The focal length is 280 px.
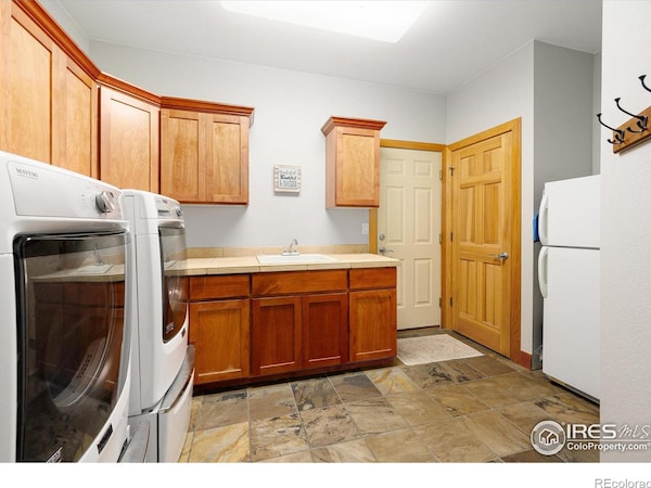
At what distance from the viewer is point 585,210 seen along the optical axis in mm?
1953

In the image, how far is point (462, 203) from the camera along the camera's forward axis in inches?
124

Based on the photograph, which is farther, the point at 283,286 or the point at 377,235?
the point at 377,235

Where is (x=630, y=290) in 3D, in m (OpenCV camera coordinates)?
(1.07, 0.16, 1.02)

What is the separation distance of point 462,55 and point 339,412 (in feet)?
10.4

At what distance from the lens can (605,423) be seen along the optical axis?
114 centimetres

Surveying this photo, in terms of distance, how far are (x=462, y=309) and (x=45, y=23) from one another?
387 centimetres

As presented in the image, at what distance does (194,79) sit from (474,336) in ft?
12.3

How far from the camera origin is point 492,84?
110 inches

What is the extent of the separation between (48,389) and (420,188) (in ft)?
11.0

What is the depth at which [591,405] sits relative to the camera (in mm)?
1921

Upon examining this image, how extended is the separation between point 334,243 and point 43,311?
2.52m

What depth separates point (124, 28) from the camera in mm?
2174

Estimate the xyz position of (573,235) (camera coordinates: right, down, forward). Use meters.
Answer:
(1.74, -0.06, 2.03)

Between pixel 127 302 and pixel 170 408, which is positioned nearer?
pixel 127 302

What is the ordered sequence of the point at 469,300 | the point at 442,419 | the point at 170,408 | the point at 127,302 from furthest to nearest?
1. the point at 469,300
2. the point at 442,419
3. the point at 170,408
4. the point at 127,302

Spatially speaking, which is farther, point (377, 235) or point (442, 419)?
point (377, 235)

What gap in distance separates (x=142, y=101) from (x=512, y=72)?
3.15 metres

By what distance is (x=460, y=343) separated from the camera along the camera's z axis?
2.98 metres

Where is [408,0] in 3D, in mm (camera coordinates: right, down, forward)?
(515, -1520, 1768)

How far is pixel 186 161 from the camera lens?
2.23 m

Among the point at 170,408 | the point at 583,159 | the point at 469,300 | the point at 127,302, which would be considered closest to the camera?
the point at 127,302

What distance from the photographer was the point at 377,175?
2.73 metres
